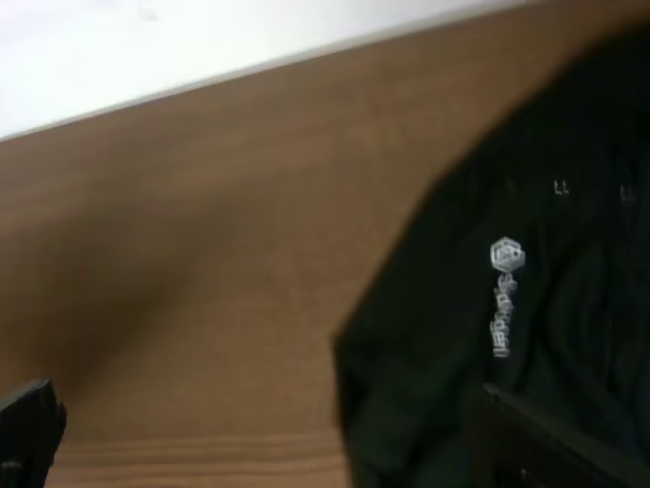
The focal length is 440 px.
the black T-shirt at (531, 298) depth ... 31.1 cm
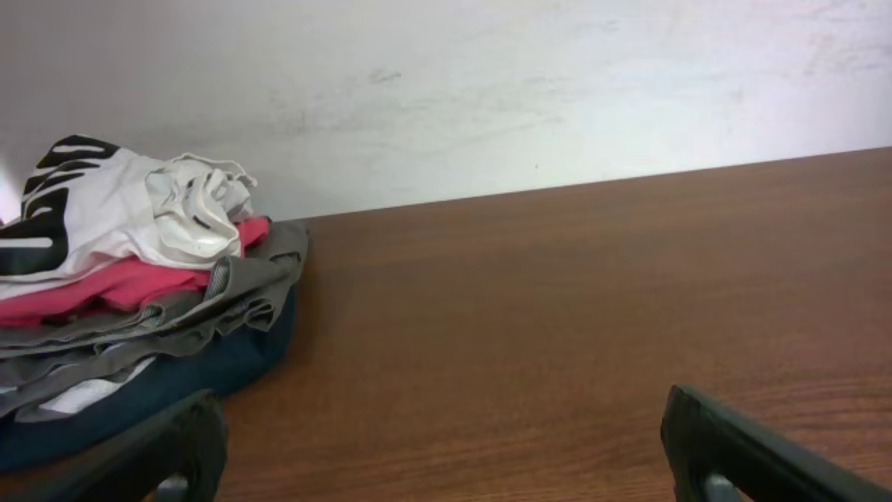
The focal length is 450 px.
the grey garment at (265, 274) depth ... 35.7 cm
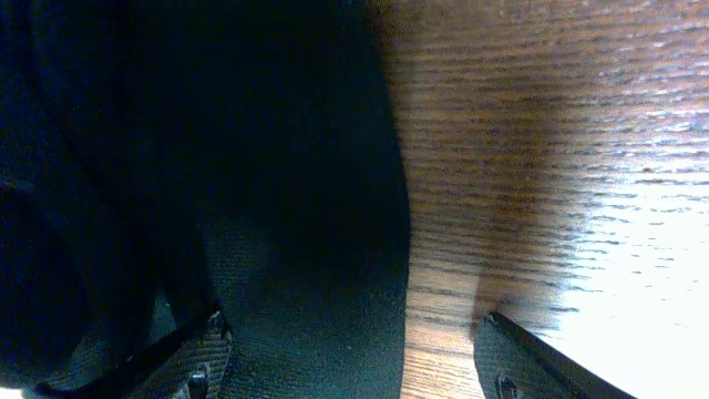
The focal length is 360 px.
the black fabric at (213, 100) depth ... 9.2 cm
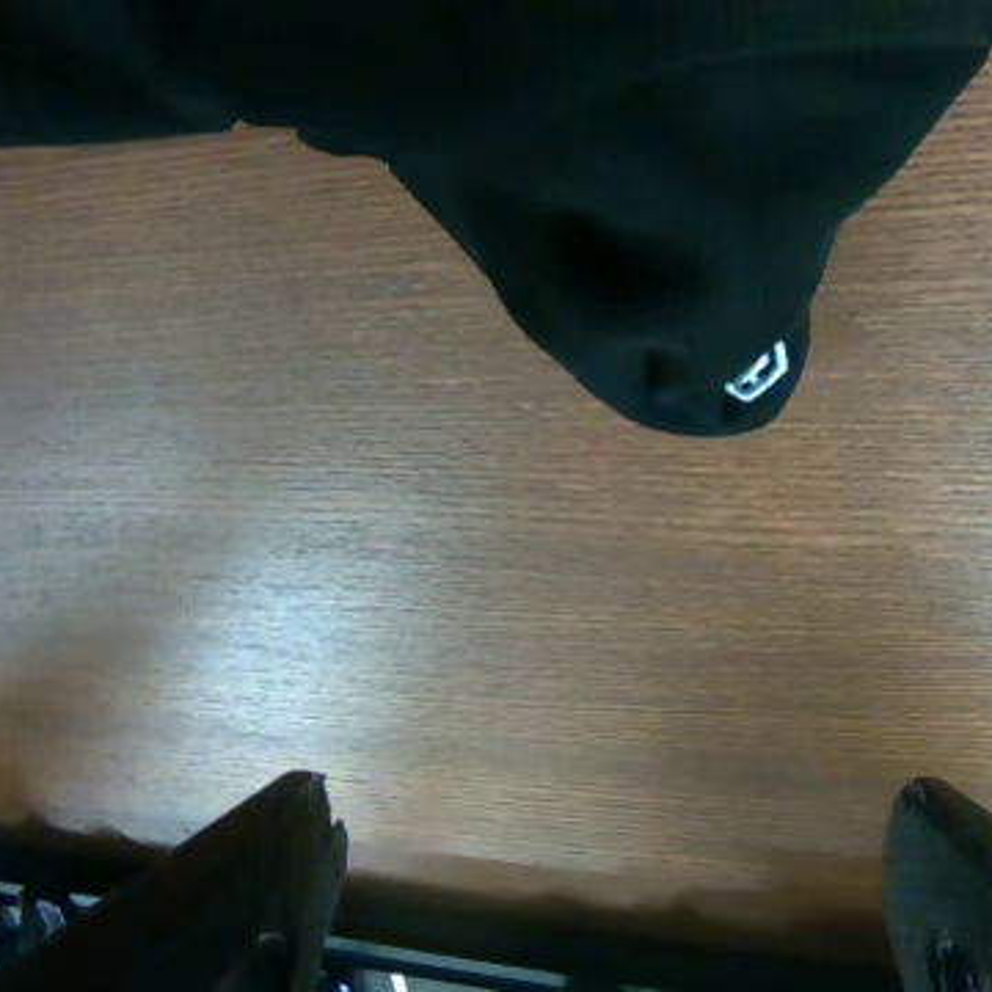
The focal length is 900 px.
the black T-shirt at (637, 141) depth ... 16.0 cm
